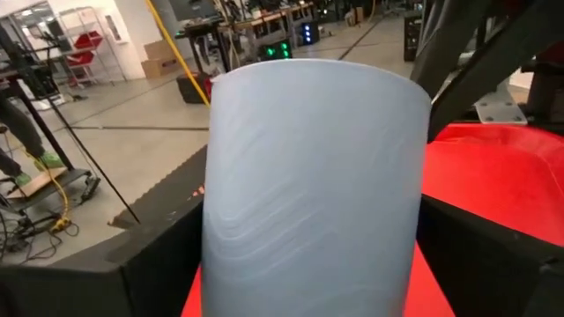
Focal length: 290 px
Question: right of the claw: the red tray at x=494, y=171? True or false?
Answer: true

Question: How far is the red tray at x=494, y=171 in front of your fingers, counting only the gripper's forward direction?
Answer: 201 millimetres

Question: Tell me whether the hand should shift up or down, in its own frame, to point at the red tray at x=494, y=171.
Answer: down

